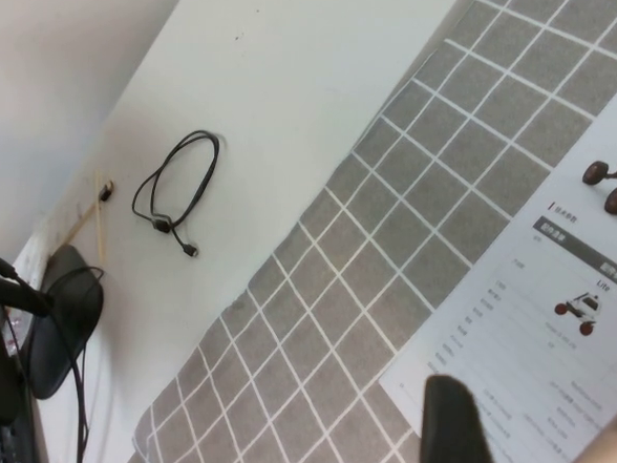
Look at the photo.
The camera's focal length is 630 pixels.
<question>Which is at a greater distance from the camera, the surface at (x=483, y=238) or the surface at (x=301, y=26)? Answer in a sentence.</question>
<answer>The surface at (x=301, y=26) is further.</answer>
<question>does the surface at (x=560, y=101) sit closer to the lens than the surface at (x=91, y=173) does
Answer yes or no.</question>
<answer>Yes.</answer>
<question>How far does the surface at (x=54, y=153) sit from the surface at (x=91, y=173) (cm)? Tell me briefly.</question>
<answer>Straight line: 11.4 centimeters.</answer>
<question>please estimate depth for the surface at (x=54, y=153)
Use cm. Tell me briefly.</question>
<answer>Roughly 106.0 centimeters from the viewpoint.</answer>
<question>What's the camera depth reading for the surface at (x=408, y=270) (cm)? Tell me briefly.</question>
<answer>44.8 centimeters from the camera.</answer>
<question>Camera-to-surface at (x=54, y=348) range (cm)? Tell me briefly.</question>
<answer>Looks like 80.4 centimeters.</answer>
<question>Estimate the real-world distance between the surface at (x=301, y=26) and the surface at (x=408, y=270). Use cm. Tell me briefly.</question>
<answer>Estimated: 35.4 centimeters.</answer>
<question>Distance between the surface at (x=560, y=101) and the surface at (x=54, y=348) please
Use cm. Tell me briefly.</question>
<answer>Around 66.2 centimeters, point to point.</answer>
